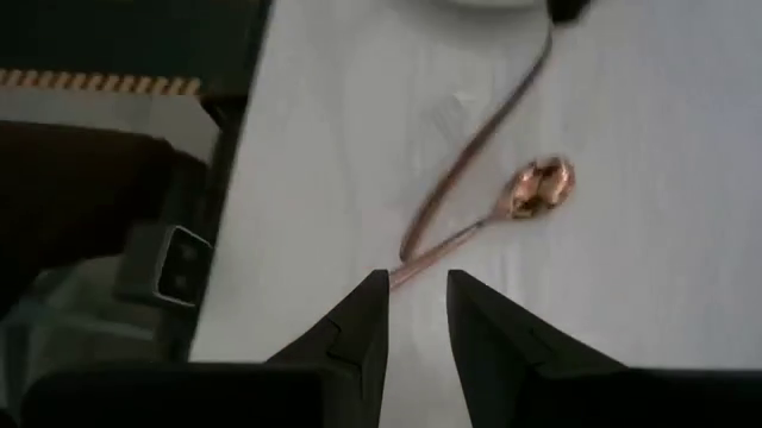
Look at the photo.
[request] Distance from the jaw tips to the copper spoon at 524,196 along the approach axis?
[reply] Approximately 14 centimeters.
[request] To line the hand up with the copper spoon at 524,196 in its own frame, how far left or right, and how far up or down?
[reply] Right: 8 centimeters; down: 2 centimeters.
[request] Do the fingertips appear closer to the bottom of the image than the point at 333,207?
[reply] Yes.
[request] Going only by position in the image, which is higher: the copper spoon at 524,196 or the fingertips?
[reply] The copper spoon at 524,196.
